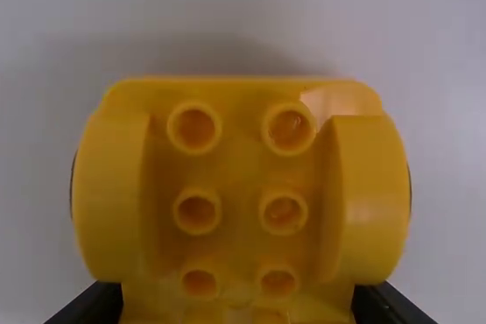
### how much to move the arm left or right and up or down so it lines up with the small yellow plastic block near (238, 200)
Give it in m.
0.000 right; 0.036 up

